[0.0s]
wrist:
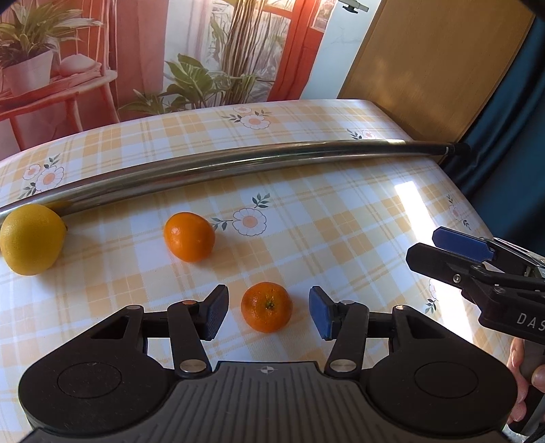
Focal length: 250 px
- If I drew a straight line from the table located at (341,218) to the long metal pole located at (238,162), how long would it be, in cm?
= 11.7
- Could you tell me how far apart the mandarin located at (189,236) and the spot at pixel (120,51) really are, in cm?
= 50.6
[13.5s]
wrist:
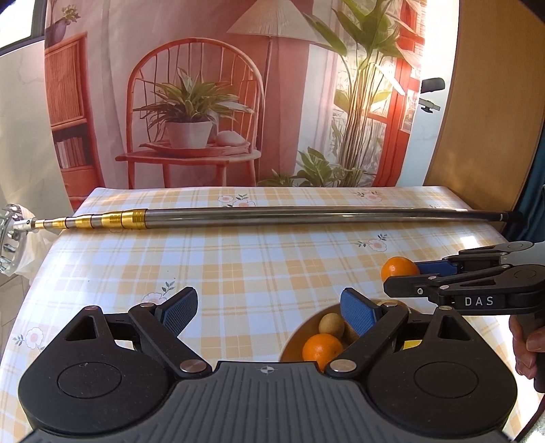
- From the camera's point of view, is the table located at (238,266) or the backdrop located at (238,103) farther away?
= backdrop
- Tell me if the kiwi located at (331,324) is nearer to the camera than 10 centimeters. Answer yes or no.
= no
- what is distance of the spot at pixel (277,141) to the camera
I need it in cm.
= 73.9
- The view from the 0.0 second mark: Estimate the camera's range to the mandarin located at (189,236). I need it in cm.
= 17.5
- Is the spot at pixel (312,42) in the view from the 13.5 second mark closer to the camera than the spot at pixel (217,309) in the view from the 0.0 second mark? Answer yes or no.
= no
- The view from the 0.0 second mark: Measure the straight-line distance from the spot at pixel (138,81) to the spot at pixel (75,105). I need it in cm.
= 16.3
